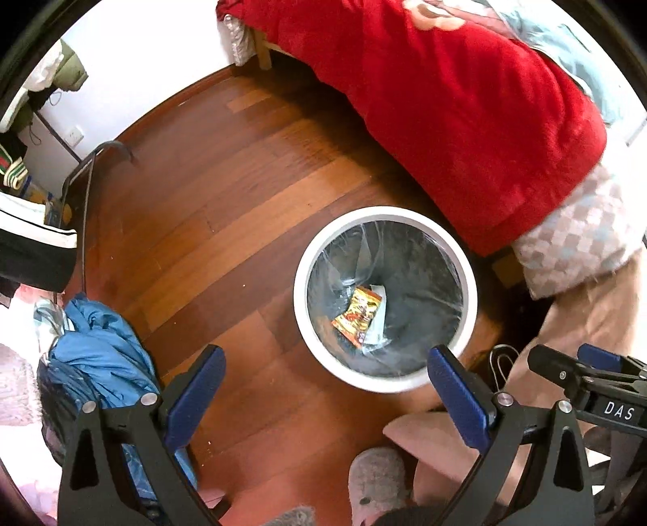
<question>From the camera, how far is the bin near (307, 302)? Answer in a sentence.</question>
<answer>The bin near (307, 302) sits about 12.1in away.</answer>
<question>When you look at this picture and think about how far things are from the camera, which would you say is nearer, the spot at (218, 428) or the spot at (351, 382)? Answer in a sentence.</question>
<answer>The spot at (351, 382) is closer to the camera.</answer>
<question>What distance separates the spot at (198, 95) from the camera? Tell me briefly.</question>
<answer>About 33.4in from the camera.</answer>
<question>hey which is further back, the spot at (514, 164) or the spot at (303, 251)
Tell me briefly.</question>
<answer>The spot at (303, 251), I'd say.</answer>
<question>Need depth of the spot at (485, 111) from the camera. Answer in a sentence.</question>
<answer>I'd estimate 11.5in.</answer>
<question>30in — is the spot at (380, 356) closer than that to the camera?</question>
<answer>yes</answer>
